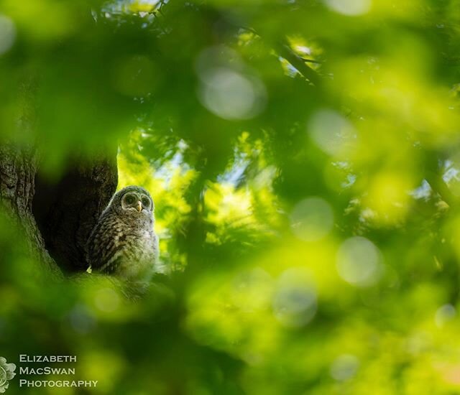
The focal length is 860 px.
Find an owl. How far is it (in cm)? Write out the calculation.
Location: (125, 236)
Edge pixels: (118, 276), (135, 186)
Size in pixels = sqrt((135 - 118)^2 + (276 - 186)^2) = 92 px
Real size: about 25.0 cm
Distance from the camera = focal length * real size / size in pixels = 860 * 25.0 / 92 = 233.7 cm
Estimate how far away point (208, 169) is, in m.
1.299
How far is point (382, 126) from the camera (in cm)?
135.5
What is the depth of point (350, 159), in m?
1.339
